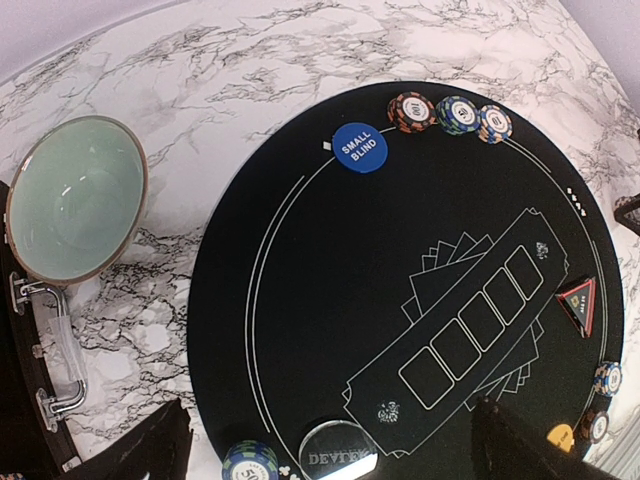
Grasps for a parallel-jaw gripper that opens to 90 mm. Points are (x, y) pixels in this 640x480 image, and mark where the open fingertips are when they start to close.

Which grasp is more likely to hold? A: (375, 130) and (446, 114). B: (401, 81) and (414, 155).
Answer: B

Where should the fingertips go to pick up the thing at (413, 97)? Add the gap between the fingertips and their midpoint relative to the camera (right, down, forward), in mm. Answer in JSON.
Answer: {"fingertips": [[402, 82], [417, 155]], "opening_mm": 86, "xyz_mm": [80, -124, 299]}

